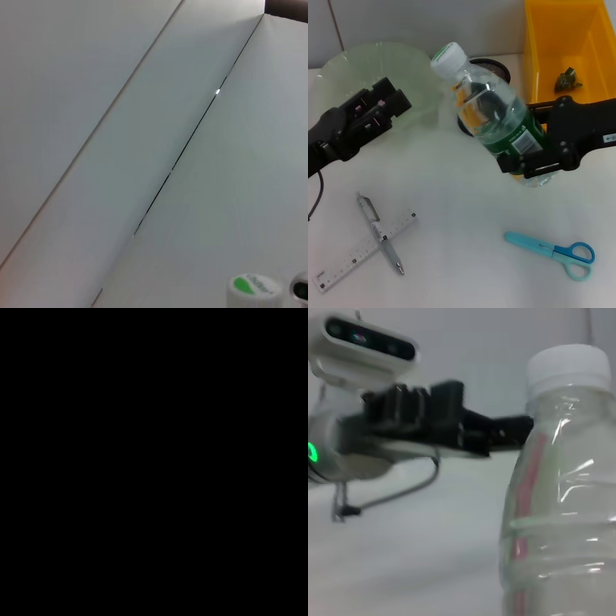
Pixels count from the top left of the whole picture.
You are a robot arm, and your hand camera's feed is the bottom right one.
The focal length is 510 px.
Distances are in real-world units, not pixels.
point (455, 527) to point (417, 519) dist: 59 mm.
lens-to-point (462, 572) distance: 551 mm.
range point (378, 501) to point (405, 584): 198 mm.
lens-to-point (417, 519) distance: 665 mm.
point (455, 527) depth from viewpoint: 633 mm.
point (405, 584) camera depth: 549 mm.
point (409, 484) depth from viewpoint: 760 mm.
